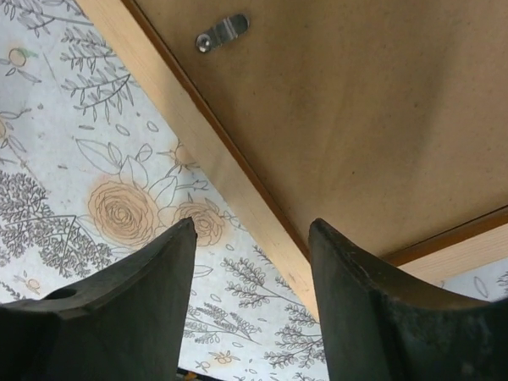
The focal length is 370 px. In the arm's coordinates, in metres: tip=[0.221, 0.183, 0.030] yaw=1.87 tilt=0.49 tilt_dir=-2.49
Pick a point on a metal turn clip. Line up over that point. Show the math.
Metal turn clip: pixel (233, 25)
Spot straight below the gripper: (256, 214)
Offset right in the image ≈ -0.009 m
Offset up in the image ≈ 0.076 m
Image right, in the arm's axes = (cos(yaw), sin(yaw)) = (cos(1.87), sin(1.87)) = (-0.295, 0.956)
Image up, in the arm's axes = (-sin(yaw), cos(yaw)) = (-0.956, -0.295)
Move = offset right × image right + offset up × image up = -0.009 × (-0.295, 0.956) + 0.076 × (-0.956, -0.295) = (-0.070, -0.031) m
Goal = tip + move = (0.221, 0.183) + (-0.070, -0.031) = (0.151, 0.152) m
Distance to move = √((-0.070)² + (-0.031)²) = 0.077 m
Already lined up (within 0.02 m)? 0.077 ≥ 0.02, so no
